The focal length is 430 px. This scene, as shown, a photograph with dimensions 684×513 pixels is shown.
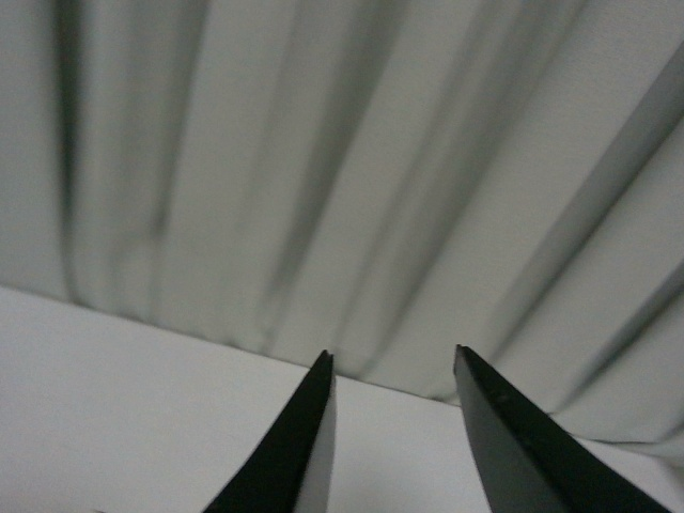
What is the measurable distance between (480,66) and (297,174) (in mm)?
178

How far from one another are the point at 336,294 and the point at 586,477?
40.9 centimetres

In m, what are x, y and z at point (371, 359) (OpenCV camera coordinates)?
(0.037, 0.126, 0.548)

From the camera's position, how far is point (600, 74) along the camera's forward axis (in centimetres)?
31.1

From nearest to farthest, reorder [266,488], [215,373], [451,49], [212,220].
[266,488]
[451,49]
[212,220]
[215,373]

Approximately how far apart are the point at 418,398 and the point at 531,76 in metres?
0.423

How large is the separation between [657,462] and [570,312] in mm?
395

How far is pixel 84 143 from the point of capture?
39.8 cm

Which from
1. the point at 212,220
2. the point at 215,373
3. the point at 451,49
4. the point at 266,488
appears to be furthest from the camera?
the point at 215,373

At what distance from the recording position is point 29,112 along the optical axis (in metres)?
0.382

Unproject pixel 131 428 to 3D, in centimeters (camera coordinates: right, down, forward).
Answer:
(-21.3, 16.9, 42.8)

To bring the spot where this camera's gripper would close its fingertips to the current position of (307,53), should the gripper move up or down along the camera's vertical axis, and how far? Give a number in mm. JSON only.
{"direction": "up", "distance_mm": 183}

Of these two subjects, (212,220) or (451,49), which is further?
(212,220)

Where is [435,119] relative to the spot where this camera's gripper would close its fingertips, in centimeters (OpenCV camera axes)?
(7.0, -14.1, 25.3)

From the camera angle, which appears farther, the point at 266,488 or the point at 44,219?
the point at 44,219

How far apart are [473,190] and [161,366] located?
39.8 cm

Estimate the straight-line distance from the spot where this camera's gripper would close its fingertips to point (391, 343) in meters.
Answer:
0.425

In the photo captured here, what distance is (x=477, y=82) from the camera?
33.4 cm

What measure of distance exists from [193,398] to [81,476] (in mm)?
127

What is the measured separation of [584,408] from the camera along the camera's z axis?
56.1 cm

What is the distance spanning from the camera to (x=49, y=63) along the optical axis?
1.212ft

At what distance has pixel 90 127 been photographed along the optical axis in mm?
379

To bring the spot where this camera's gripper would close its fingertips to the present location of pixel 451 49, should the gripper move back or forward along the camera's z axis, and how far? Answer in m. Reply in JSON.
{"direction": "forward", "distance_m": 0.217}

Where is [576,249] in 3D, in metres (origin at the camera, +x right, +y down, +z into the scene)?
(0.239, -0.012, 0.432)

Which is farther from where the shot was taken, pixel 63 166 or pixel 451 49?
pixel 63 166

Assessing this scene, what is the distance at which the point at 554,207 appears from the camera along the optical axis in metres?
0.380

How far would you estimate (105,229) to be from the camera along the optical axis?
0.448m
